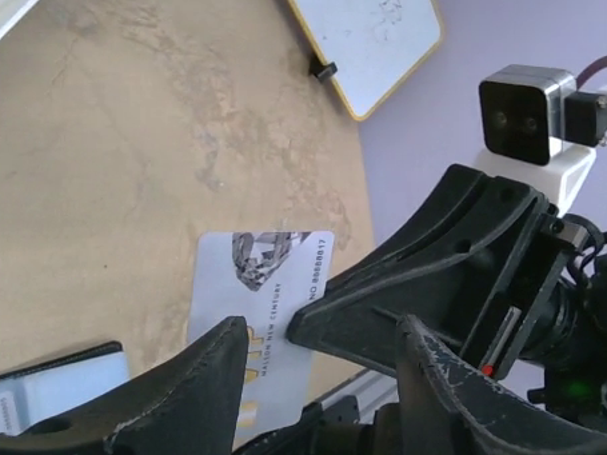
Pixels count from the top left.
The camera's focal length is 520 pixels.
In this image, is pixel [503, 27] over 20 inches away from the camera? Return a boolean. true
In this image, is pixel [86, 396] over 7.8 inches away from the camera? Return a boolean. true
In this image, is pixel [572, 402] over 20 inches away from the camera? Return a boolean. false
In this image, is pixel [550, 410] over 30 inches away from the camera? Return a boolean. false
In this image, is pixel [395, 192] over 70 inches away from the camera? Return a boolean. false
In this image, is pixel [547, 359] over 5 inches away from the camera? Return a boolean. true
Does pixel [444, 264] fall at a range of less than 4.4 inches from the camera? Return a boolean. false
